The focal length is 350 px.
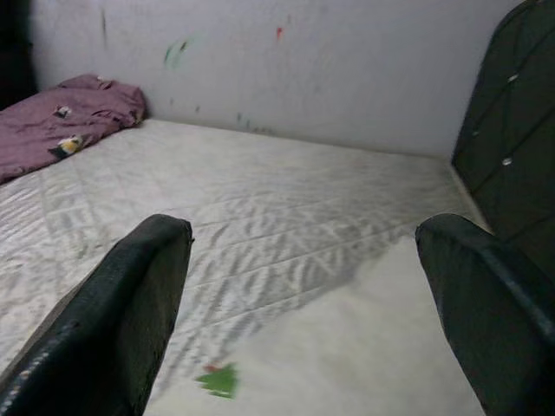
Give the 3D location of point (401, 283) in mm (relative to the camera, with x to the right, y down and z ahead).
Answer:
(159, 102, 453)

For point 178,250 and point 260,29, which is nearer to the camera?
point 178,250

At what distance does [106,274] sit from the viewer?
0.07 m

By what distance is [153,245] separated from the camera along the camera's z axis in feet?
0.25

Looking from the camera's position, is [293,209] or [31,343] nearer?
[31,343]

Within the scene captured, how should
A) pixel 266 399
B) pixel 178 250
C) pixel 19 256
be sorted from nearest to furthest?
pixel 178 250, pixel 266 399, pixel 19 256

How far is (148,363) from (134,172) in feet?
3.39

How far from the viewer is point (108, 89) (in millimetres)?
1407

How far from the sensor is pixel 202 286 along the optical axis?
0.64 metres

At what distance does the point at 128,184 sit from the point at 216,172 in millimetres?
244

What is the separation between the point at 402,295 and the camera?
0.43 m

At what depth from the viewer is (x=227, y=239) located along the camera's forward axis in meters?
0.77

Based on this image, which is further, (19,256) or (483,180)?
(483,180)

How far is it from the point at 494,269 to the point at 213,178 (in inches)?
38.70

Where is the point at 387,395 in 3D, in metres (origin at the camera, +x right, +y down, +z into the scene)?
(0.097, 0.169, 0.311)

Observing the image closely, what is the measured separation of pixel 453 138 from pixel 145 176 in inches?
40.41

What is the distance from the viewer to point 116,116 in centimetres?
130.7

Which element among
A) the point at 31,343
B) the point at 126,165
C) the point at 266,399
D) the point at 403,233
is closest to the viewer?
the point at 31,343

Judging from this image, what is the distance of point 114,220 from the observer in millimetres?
801

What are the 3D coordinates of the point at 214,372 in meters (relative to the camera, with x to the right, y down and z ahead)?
(-0.063, 0.168, 0.354)

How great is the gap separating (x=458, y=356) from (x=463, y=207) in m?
0.99

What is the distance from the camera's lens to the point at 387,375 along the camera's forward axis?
1.074 feet

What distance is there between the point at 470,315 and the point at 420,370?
0.30 metres
